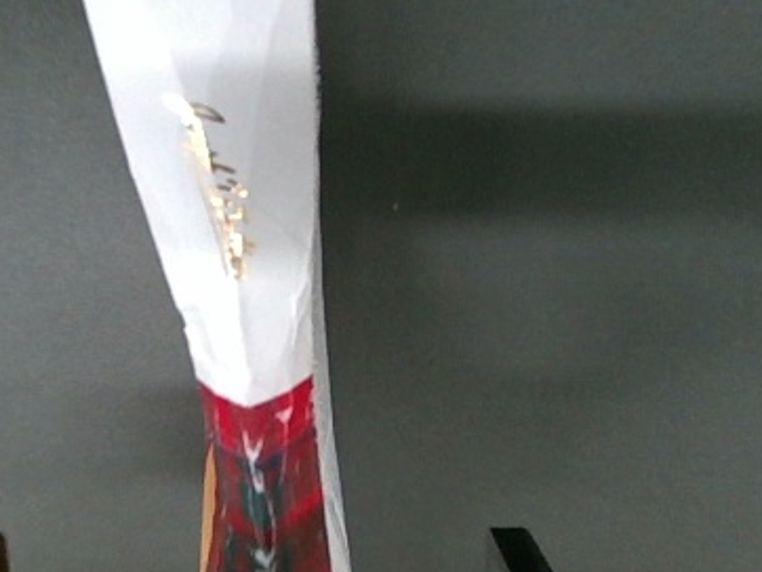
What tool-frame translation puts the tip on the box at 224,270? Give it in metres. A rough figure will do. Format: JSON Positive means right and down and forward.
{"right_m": 0.00, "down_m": -0.06, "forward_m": -0.02}
